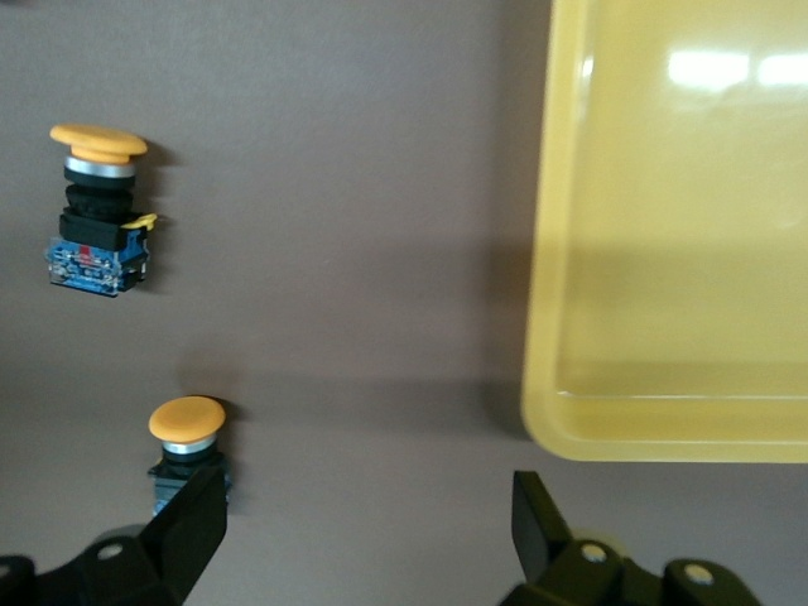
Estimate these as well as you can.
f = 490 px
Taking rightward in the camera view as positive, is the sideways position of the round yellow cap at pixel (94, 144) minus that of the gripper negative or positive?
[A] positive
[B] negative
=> B
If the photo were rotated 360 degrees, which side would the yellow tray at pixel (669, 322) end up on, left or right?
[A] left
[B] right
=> B
